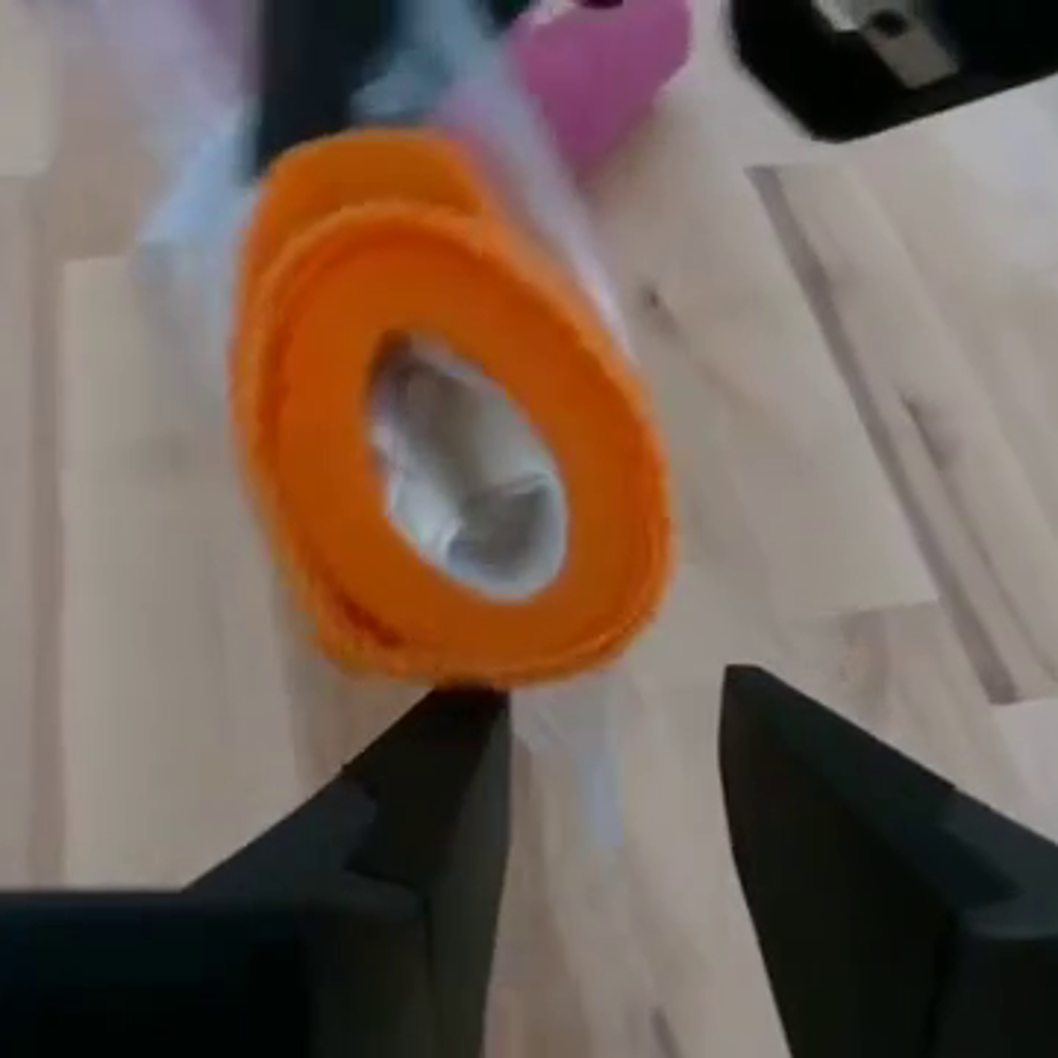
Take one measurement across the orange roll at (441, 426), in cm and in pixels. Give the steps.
Real size ≈ 5.5 cm
Edges: (336, 136), (534, 680)
Size in pixels = √((534 - 336)² + (680 - 136)²) = 579 px
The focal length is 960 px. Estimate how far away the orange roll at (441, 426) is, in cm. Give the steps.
Depth = focal length · real size / size in pixels = 960 · 5.5 / 579 = 9.1 cm
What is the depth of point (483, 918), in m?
0.08
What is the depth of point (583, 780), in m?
0.22
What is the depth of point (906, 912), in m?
0.06
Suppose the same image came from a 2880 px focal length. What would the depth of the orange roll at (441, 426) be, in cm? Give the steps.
Depth = focal length · real size / size in pixels = 2880 · 5.5 / 579 = 27.4 cm
